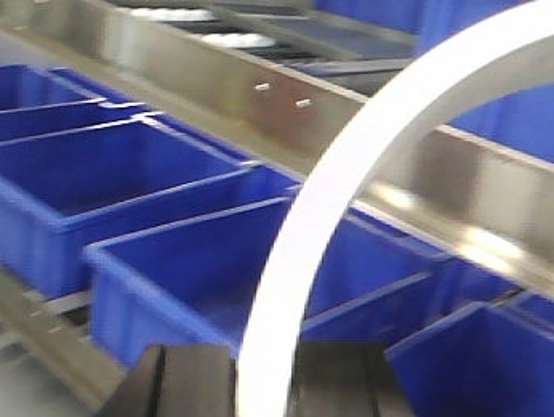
Operator: Judging by depth only, is point column 453, row 390 nearer to the viewer than point column 482, row 198? Write 1 for yes and 0 for no.
Robot: 0
Operator: Judging by depth only, is point column 284, row 278 nearer to the viewer than point column 32, row 265? Write 1 for yes and 0 for no.
Robot: 1
Operator: Judging by depth only, is point column 517, row 406 nearer to the viewer than point column 453, row 18? Write 1 for yes and 0 for no.
Robot: 0
Operator: Distance of point column 551, row 170 from the lens, in mm?
Robot: approx. 639 millimeters
Operator: how far between point column 284, row 278 and point column 453, row 18
Use mm.
Robot: approx. 613 millimeters
Operator: Could you tell me how far apart point column 32, row 265 and point column 517, row 406 really are, in mm?
Robot: approx. 841 millimeters
